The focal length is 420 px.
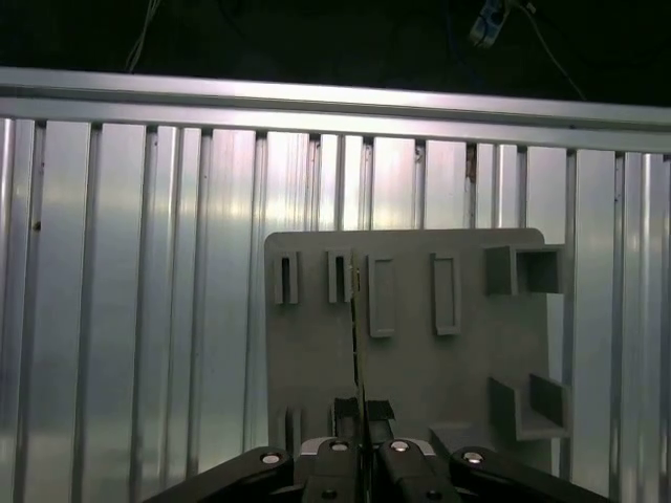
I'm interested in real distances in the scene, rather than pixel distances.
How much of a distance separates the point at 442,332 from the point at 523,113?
179 millimetres

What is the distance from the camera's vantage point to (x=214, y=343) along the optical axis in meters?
0.299

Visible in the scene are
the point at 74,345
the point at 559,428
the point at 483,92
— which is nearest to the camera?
the point at 559,428

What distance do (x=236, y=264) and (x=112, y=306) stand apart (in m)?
0.093

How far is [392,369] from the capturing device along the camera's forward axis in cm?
29.6

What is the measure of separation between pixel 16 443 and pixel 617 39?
156.5 cm

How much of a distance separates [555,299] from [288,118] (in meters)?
0.243

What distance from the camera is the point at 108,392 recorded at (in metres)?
0.294

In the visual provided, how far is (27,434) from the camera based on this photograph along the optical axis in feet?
0.952

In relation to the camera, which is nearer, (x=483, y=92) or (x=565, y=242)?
(x=565, y=242)

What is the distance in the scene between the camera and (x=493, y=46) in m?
1.146

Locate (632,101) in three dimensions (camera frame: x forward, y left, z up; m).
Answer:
(1.176, -0.857, 0.449)

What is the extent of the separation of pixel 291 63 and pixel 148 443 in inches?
40.90

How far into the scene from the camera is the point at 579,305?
0.316 meters

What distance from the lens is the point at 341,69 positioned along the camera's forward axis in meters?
1.109

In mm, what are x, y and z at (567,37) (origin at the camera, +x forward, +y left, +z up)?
(1167, -665, 627)

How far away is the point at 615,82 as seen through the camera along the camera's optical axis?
117.5 cm

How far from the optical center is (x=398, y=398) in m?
0.295

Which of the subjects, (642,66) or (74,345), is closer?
(74,345)

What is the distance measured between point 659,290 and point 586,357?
3.14 inches

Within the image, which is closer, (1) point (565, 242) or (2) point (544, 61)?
(1) point (565, 242)

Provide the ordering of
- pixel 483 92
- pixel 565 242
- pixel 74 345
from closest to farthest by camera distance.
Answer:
pixel 74 345 → pixel 565 242 → pixel 483 92

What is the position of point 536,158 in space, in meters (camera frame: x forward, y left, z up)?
(0.318, -0.156, 0.076)
